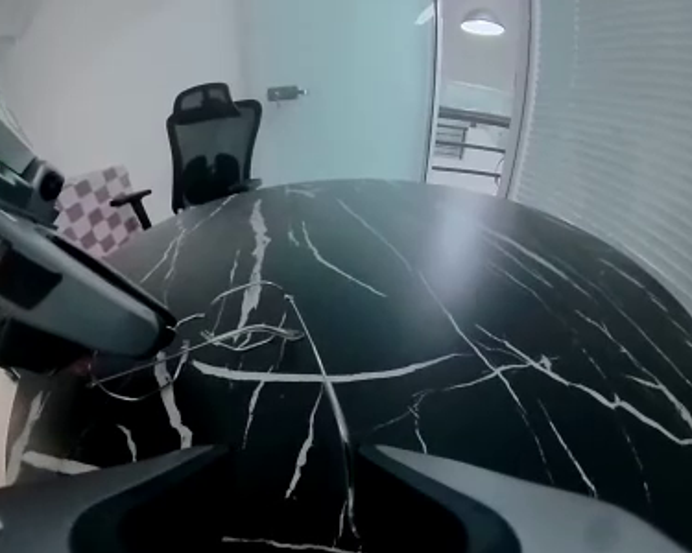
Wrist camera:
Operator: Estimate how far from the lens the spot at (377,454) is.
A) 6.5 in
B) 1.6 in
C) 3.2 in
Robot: C
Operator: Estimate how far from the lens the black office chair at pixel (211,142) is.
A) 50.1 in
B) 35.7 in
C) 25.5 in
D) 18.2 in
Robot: A
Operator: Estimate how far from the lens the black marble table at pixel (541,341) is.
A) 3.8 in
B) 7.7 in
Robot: B
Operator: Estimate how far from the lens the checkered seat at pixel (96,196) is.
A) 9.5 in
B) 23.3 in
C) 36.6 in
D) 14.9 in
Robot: C
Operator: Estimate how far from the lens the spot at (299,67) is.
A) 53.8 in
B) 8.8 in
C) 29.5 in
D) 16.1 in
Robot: A
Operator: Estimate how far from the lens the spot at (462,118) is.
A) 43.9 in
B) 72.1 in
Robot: B
